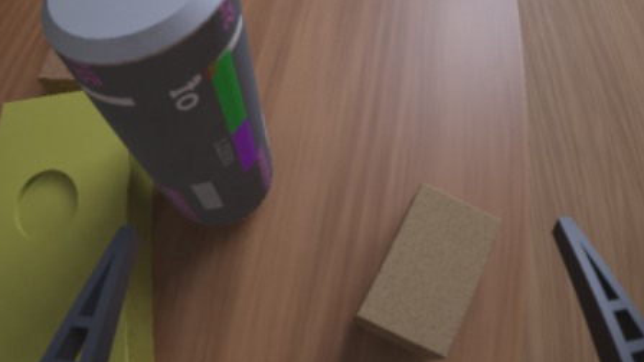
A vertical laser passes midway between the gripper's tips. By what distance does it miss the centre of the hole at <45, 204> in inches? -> 5.2 inches
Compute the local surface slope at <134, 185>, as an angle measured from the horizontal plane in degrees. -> 89 deg
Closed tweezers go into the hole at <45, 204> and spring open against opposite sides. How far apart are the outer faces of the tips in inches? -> 1.3 inches
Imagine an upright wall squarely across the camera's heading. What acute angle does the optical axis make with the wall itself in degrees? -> 22 deg
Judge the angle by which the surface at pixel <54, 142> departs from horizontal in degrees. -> 0 deg
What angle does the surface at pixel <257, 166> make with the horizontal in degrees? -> 90 deg
